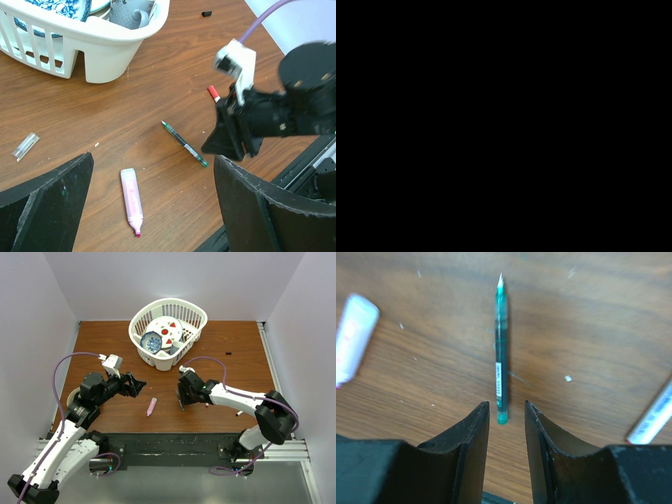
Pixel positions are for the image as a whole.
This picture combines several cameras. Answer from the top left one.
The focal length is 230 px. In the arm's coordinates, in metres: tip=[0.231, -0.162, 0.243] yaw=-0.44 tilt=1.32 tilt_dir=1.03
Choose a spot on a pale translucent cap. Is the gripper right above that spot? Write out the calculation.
Pale translucent cap: at (25, 146)
Where the gripper would land: (104, 201)
Error right in the picture ≈ -0.122 m
Error up in the picture ≈ 0.071 m
Picture right, in the arm's axes = (cos(yaw), sin(yaw)) = (cos(-0.44), sin(-0.44)) = (0.905, -0.426)
Picture up, in the arm's axes = (-sin(yaw), cos(yaw)) = (0.426, 0.905)
Move = error right · picture right + error up · picture up = -0.122 · (0.905, -0.426) + 0.071 · (0.426, 0.905) = (-0.080, 0.116) m
Target = tip + move = (0.231, -0.162) + (-0.080, 0.116) = (0.151, -0.046) m
Length of the move = √((-0.080)² + 0.116²) = 0.141 m
Lined up (within 0.02 m)? 0.141 ≥ 0.02, so no
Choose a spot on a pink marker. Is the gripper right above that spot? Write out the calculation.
Pink marker: at (131, 201)
Where the gripper would land: (104, 201)
Error right in the picture ≈ 0.039 m
Error up in the picture ≈ 0.001 m
Picture right, in the arm's axes = (cos(yaw), sin(yaw)) = (cos(-0.44), sin(-0.44)) = (0.905, -0.426)
Picture up, in the arm's axes = (-sin(yaw), cos(yaw)) = (0.426, 0.905)
Move = error right · picture right + error up · picture up = 0.039 · (0.905, -0.426) + 0.001 · (0.426, 0.905) = (0.036, -0.016) m
Target = tip + move = (0.231, -0.162) + (0.036, -0.016) = (0.267, -0.178) m
Length of the move = √(0.036² + (-0.016)²) = 0.039 m
Lined up (within 0.02 m)? 0.039 ≥ 0.02, so no
